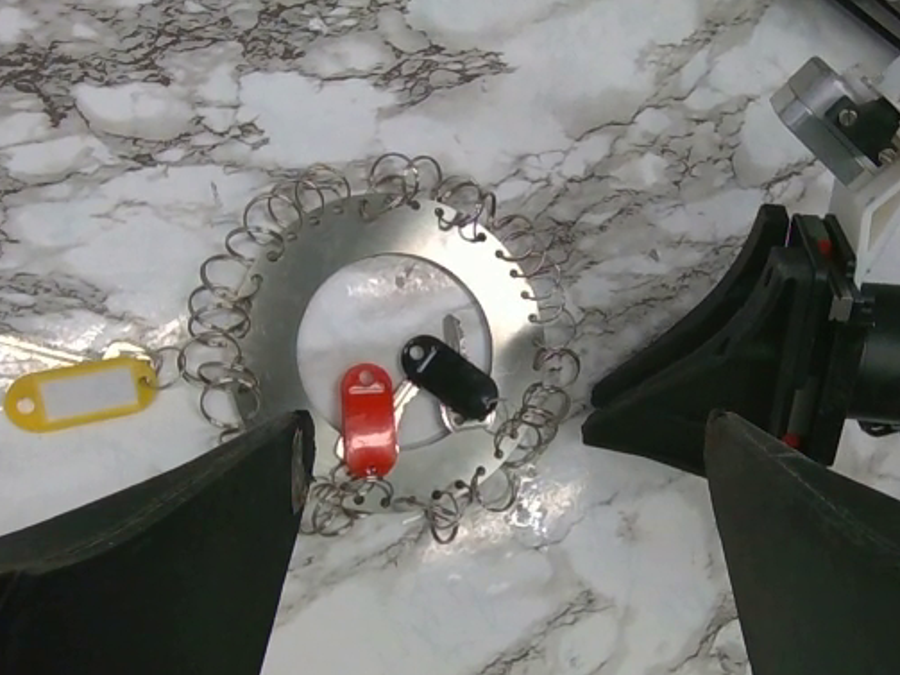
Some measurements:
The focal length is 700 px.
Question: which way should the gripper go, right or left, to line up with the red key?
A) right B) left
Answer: B)

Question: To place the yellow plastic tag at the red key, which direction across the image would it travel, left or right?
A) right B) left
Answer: A)

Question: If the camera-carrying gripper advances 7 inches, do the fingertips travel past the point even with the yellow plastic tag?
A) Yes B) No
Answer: A)

